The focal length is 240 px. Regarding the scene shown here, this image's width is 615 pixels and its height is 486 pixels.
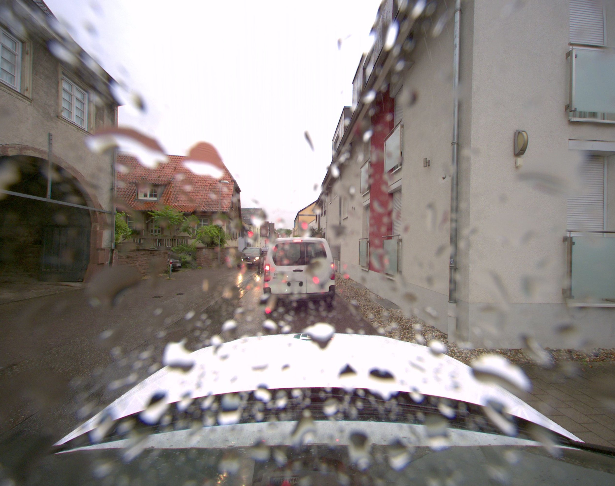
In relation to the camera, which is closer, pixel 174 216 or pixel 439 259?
pixel 439 259

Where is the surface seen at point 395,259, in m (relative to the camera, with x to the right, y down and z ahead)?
(2.27, 0.43, 6.05)

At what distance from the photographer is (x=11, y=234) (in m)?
8.22

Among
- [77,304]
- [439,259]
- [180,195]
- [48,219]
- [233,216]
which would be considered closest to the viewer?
[439,259]

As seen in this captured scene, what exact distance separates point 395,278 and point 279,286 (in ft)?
9.93

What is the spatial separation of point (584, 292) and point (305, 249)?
500 cm

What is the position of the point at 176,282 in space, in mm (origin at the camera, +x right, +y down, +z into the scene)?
(-5449, 1612, 9896)

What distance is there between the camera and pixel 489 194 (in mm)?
3668

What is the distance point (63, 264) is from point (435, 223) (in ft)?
37.9

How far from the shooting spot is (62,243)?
326 inches

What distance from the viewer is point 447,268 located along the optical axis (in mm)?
3995

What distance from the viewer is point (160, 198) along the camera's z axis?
62.8ft

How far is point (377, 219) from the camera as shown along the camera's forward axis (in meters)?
7.72

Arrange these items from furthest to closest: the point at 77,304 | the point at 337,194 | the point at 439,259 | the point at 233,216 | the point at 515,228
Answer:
the point at 233,216
the point at 337,194
the point at 77,304
the point at 439,259
the point at 515,228

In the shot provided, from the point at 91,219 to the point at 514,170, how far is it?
11.9m

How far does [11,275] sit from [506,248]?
14.1m

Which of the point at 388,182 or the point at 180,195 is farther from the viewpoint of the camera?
the point at 180,195

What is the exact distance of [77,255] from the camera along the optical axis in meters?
8.32

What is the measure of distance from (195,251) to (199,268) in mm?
2097

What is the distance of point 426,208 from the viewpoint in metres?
4.83

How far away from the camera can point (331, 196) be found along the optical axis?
1772 cm

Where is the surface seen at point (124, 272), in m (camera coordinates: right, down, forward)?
(-7.38, 1.17, 9.61)

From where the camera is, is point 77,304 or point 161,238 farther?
point 161,238
